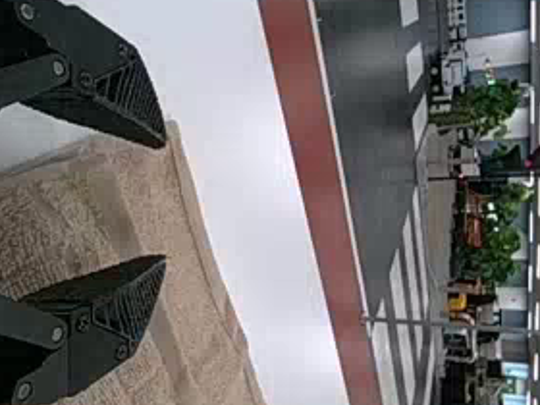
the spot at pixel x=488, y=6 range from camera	11.9 m
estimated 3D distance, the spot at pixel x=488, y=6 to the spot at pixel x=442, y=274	8.6 m
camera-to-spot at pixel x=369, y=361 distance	3.6 m
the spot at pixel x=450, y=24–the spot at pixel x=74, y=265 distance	14.6 m
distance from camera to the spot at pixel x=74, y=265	0.2 m
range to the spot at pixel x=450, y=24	12.4 m
